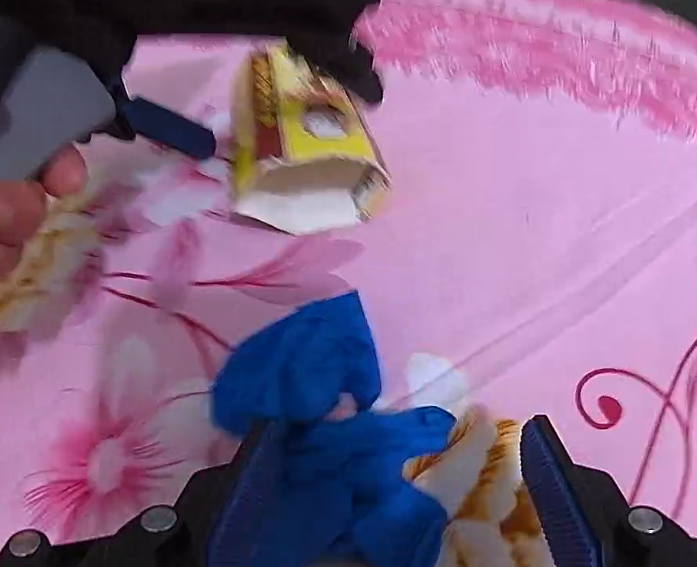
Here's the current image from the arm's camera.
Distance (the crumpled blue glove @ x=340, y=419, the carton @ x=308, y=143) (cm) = 10.4
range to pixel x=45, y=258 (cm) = 21.1
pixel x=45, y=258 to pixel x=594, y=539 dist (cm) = 25.0
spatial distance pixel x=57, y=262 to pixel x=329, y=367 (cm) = 16.0
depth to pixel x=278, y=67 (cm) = 23.1
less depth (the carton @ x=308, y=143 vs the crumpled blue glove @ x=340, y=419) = crumpled blue glove
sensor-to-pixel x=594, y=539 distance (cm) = 6.6
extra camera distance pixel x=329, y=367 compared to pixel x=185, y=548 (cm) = 6.3
